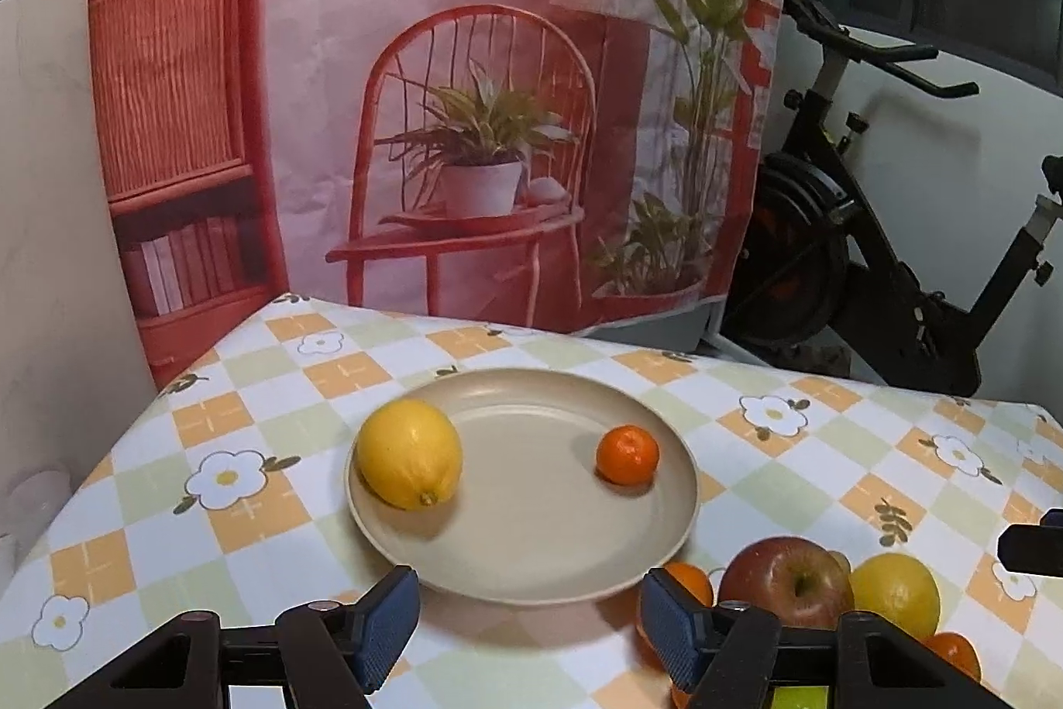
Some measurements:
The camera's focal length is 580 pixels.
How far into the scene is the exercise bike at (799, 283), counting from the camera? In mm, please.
I'd estimate 1272 mm.

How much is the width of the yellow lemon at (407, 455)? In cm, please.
I'd estimate 5.6 cm.

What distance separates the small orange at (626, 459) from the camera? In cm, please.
Somewhere near 33.3 cm.

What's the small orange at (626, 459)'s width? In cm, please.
Roughly 3.7 cm.

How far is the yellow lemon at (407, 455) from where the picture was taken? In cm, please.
The yellow lemon at (407, 455) sits about 29.1 cm away.

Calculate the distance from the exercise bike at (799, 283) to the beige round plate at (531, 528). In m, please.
About 1.242 m, straight-line.

